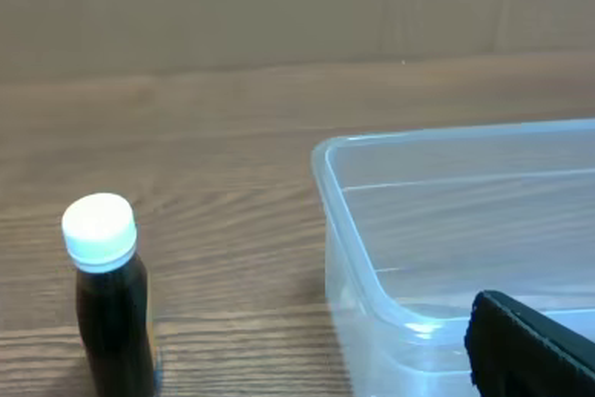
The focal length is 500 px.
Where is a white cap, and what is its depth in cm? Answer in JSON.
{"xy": [98, 216], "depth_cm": 20.6}
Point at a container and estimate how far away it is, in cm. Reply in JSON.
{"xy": [555, 213], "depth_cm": 31.0}
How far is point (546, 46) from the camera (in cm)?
63.7
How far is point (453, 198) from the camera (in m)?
0.30
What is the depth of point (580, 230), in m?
0.32
